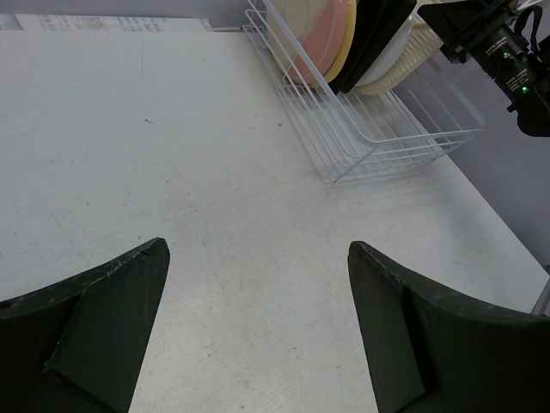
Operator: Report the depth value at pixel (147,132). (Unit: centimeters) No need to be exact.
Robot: I'd say 42 cm.
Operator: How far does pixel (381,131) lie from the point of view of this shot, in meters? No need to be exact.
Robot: Around 0.67 m.
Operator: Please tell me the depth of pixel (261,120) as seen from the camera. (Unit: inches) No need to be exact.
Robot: I'd estimate 21 in.
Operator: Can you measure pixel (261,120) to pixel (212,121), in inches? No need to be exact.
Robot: roughly 3 in
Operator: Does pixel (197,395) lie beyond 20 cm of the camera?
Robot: Yes.
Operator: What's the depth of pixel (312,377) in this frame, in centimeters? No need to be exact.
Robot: Around 36 cm.
